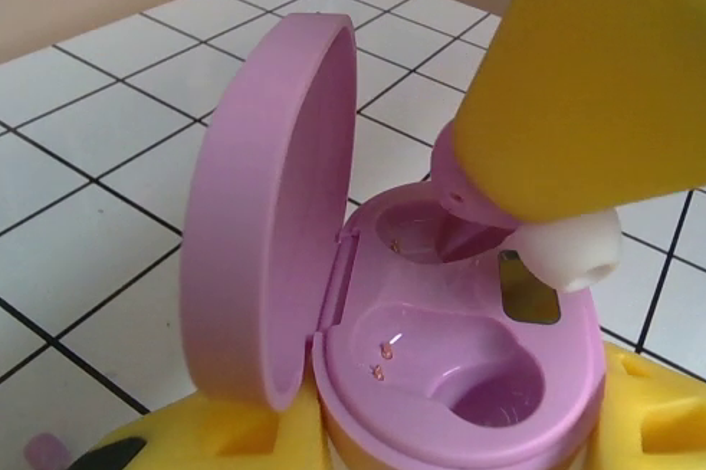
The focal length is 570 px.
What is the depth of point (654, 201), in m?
0.49
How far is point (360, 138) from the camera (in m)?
0.51
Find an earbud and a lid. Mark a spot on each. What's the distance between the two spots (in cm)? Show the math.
Earbud: at (565, 252), depth: about 6.7 cm
Lid: at (263, 213), depth: about 5.0 cm
Difference across the image: about 3.1 cm
Depth difference = 6.7 - 5.0 = 1.7 cm
Straight-line distance = sqrt(difference across the image^2 + depth difference^2) = sqrt(3.1^2 + 1.7^2) = 3.5 cm
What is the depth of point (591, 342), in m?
0.08
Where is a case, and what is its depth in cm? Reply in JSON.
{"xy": [416, 342], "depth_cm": 7.8}
